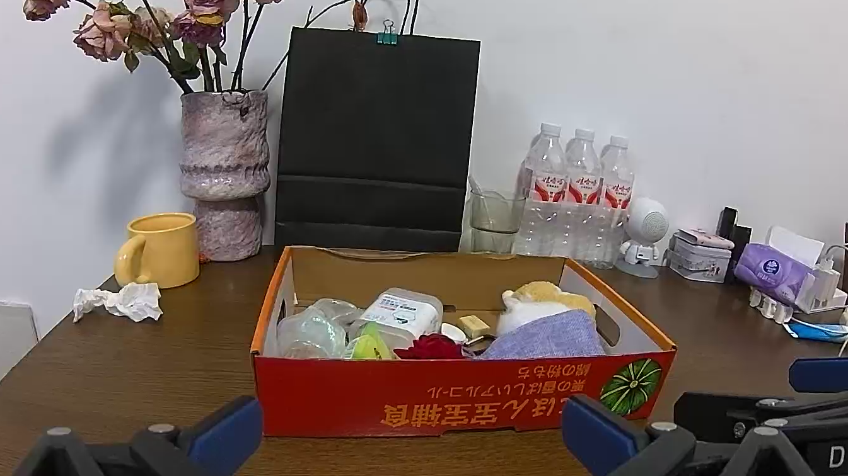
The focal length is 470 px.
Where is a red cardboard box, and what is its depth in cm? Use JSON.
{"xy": [308, 397], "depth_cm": 30.2}
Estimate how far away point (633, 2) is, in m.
0.631
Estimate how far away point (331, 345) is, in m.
0.345
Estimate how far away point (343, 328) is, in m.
0.364
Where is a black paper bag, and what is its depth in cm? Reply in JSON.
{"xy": [375, 141], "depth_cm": 58.6}
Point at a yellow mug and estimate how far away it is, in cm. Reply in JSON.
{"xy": [157, 252], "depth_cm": 50.6}
